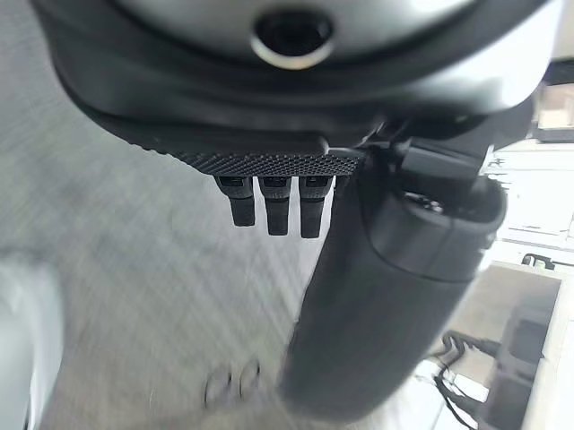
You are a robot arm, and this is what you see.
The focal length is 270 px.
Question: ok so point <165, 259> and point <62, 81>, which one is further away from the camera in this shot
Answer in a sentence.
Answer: Point <165, 259> lies farther out.

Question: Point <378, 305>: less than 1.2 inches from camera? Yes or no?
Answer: no

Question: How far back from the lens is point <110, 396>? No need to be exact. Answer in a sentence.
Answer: The camera is 24 inches from point <110, 396>.

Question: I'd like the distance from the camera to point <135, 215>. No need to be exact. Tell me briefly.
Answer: 22 inches, roughly.

